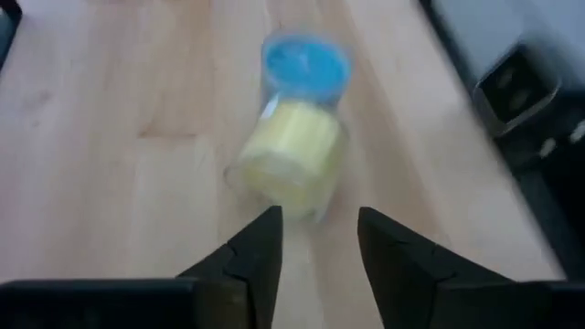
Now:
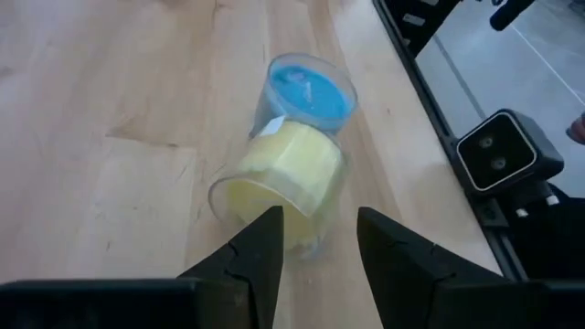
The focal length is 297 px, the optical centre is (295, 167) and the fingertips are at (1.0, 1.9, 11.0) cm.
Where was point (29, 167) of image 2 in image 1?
[79, 177]
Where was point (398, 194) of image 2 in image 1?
[413, 143]
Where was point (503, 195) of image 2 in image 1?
[531, 129]
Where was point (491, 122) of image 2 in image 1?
[507, 61]
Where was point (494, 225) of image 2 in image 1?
[525, 161]
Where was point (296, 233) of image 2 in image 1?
[303, 203]
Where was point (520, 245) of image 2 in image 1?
[553, 178]
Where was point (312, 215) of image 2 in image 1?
[315, 186]
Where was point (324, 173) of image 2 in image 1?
[323, 146]
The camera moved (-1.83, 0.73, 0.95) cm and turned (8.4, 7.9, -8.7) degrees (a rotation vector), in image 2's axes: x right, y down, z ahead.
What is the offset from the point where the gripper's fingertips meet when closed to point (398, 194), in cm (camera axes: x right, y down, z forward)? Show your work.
In image 1: (413, 143)
Lens distortion: small
Without the rotation = (413, 143) rotated by (-8.4, -7.9, 8.7) degrees = (367, 201)
Disparity in x = 367 - 398 = -31 px
Pixels from centre = 367 - 295 = 72 px
Depth = (focal length × move right - pixels from centre × move ahead) / disparity = (297 × (-1.83) - 72 × 0.95) / (-31) = (-543.51 - 68.4) / (-31) = -611.91 / (-31) = 19.7 cm
Right of the camera = (x - centre x) × depth / focal length = (398 - 295) × 19.7 / 297 = 6.8 cm
Down from the camera = (y - centre y) × depth / focal length = (194 - 167) × 19.7 / 297 = 1.8 cm
From the fingertips = (right, down, depth) - fingertips = (6.8, 1.8, 19.7) - (1.0, 1.9, 11.0) = (5.8, -0.1, 8.7) cm
Between the fingers? no
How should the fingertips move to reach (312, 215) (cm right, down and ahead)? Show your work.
In image 1: (315, 186)
Lens distortion: small
Without the rotation = (315, 186) rotated by (-8.4, -7.9, 8.7) degrees = (268, 230)
Disparity in x = 268 - 312 = -44 px
Pixels from centre = 268 - 295 = -27 px
Depth = (focal length × move right - pixels from centre × move ahead) / disparity = (297 × (-1.83) - (-27) × 0.95) / (-44) = (-543.51 - (-25.65)) / (-44) = -517.86 / (-44) = 11.8 cm
Right of the camera = (x - centre x) × depth / focal length = (312 - 295) × 11.8 / 297 = 0.7 cm
Down from the camera = (y - centre y) × depth / focal length = (215 - 167) × 11.8 / 297 = 1.9 cm
From the fingertips = (right, down, depth) - fingertips = (0.7, 1.9, 11.8) - (1.0, 1.9, 11.0) = (-0.3, 0.0, 0.8) cm
Between the fingers? maybe
